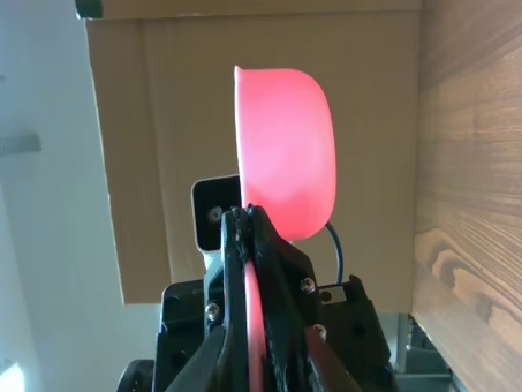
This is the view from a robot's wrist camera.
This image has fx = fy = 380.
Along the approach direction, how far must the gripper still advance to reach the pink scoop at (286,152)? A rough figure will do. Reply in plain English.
The approach-axis offset between the TCP and the pink scoop at (286,152) is 5 cm.
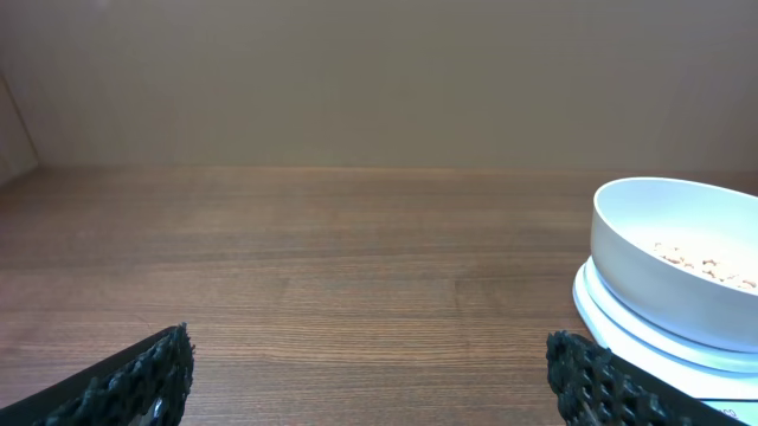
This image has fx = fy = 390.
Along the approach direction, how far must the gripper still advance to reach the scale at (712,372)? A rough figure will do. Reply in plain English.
The approach-axis offset between the TCP and the scale at (712,372) is 11 cm.
